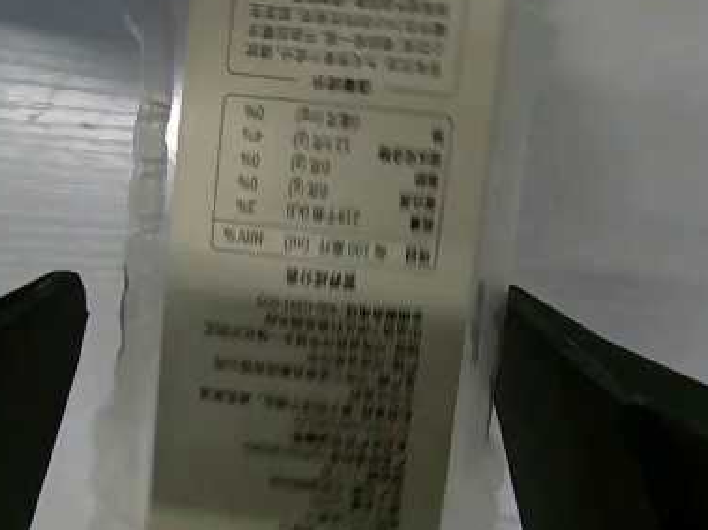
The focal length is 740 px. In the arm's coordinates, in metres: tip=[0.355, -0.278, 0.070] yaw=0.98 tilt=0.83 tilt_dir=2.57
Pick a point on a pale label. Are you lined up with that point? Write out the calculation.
Pale label: pixel (328, 231)
Spot straight below the gripper: (279, 298)
Error right in the image ~ 0.010 m
Error up in the image ~ 0.017 m
Image right, in the arm's axes = (cos(yaw), sin(yaw)) = (cos(0.98), sin(0.98)) = (0.557, 0.830)
Image up, in the arm's axes = (-sin(yaw), cos(yaw)) = (-0.830, 0.557)
Move = error right * image right + error up * image up = 0.010 * (0.557, 0.830) + 0.017 * (-0.830, 0.557) = (-0.009, 0.018) m
New position = tip + move = (0.355, -0.278) + (-0.009, 0.018) = (0.346, -0.260) m
Length of the move = sqrt((-0.009)**2 + 0.018**2) = 0.02012 m
Lined up (within 0.02 m)? 0.02012 >= 0.02, so no
